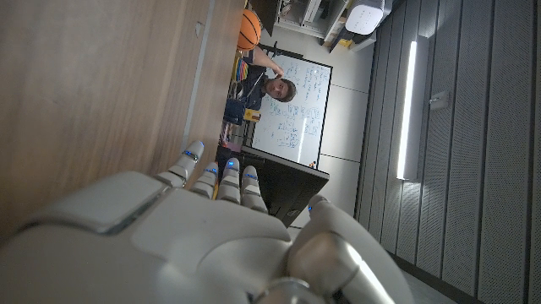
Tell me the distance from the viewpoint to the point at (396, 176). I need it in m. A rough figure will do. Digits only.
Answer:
1.81
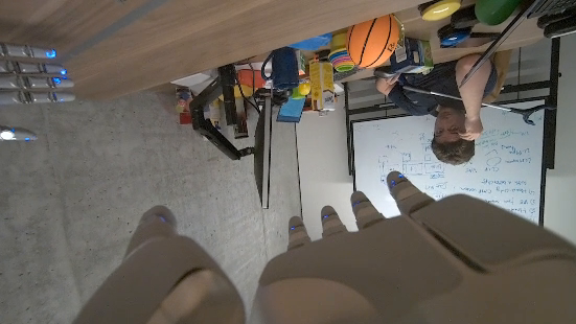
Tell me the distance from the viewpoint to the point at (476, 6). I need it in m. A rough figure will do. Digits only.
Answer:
0.52
